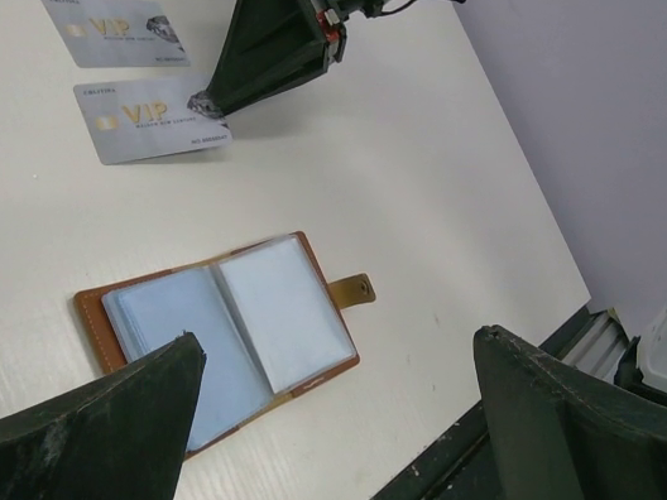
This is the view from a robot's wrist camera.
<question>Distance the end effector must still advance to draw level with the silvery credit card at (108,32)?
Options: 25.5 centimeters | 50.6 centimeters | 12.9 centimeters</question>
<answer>25.5 centimeters</answer>
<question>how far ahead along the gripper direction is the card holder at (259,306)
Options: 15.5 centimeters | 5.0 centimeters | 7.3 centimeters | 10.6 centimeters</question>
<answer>10.6 centimeters</answer>
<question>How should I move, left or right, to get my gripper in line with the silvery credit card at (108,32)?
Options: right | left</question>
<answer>left</answer>
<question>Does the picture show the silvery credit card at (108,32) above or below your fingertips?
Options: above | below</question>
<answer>above</answer>
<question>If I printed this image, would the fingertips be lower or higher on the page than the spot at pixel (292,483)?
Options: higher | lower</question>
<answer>higher</answer>
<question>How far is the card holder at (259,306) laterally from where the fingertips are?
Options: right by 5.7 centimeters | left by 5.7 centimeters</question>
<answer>left by 5.7 centimeters</answer>
